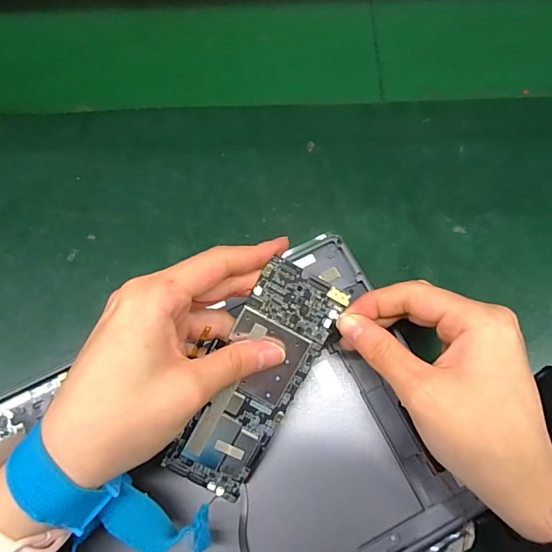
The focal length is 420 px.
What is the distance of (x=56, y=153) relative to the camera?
328mm

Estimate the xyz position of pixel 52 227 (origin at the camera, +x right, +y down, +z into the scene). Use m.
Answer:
(-0.165, -0.036, 0.312)

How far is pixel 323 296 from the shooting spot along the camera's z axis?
0.699 feet

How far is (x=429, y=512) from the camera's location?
21.6 cm

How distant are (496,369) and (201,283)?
130 mm

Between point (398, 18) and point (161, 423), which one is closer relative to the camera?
point (161, 423)

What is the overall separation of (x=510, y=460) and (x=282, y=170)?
23.3cm

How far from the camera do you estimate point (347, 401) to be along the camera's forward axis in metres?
0.239

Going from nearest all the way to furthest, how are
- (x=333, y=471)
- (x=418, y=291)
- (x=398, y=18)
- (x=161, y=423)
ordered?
(x=161, y=423)
(x=418, y=291)
(x=333, y=471)
(x=398, y=18)

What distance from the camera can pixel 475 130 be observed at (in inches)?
12.77

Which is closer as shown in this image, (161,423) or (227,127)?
(161,423)

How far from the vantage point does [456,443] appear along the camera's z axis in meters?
0.176

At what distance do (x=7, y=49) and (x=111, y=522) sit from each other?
15.25 inches

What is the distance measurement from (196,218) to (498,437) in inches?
8.98

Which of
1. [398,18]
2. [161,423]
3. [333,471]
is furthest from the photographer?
[398,18]

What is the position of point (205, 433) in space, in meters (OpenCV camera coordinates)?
(-0.036, 0.081, 0.218)

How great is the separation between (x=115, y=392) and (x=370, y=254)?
0.631 feet

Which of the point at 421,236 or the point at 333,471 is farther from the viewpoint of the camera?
the point at 421,236

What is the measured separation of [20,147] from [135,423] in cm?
26.8

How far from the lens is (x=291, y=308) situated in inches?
8.43

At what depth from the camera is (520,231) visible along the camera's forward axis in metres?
0.295

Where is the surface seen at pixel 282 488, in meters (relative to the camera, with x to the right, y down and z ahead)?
(0.003, 0.114, 0.228)

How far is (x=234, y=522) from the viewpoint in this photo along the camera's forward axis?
0.219 metres
